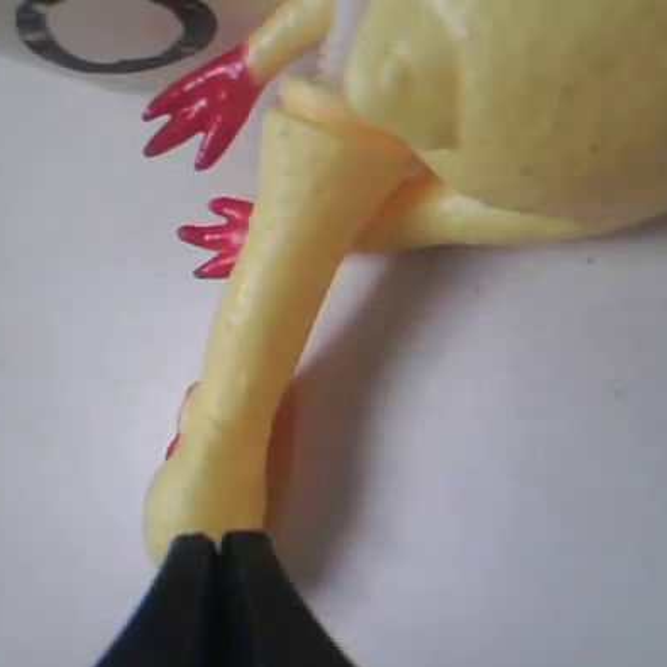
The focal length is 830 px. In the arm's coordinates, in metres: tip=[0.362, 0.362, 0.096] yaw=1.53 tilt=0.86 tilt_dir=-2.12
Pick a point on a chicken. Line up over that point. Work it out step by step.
Chicken: at (505, 122)
Where the gripper would land: (552, 517)
Gap right in the picture ≈ 0.019 m (measured parallel to the ground, though from here the point appears left of the landing spot)
Gap up in the picture ≈ 0.076 m
Picture right, in the arm's axes = (cos(yaw), sin(yaw)) = (cos(1.53), sin(1.53)) = (0.041, 0.999)
Picture up, in the arm's axes = (-sin(yaw), cos(yaw)) = (-0.999, 0.041)
Move = gap right · picture right + gap up · picture up = 0.019 · (0.041, 0.999) + 0.076 · (-0.999, 0.041) = (-0.075, 0.022) m
New position = tip + move = (0.362, 0.362) + (-0.075, 0.022) = (0.287, 0.384) m
Length of the move = √((-0.075)² + 0.022²) = 0.078 m
Already lined up (within 0.02 m)? 0.078 ≥ 0.02, so no
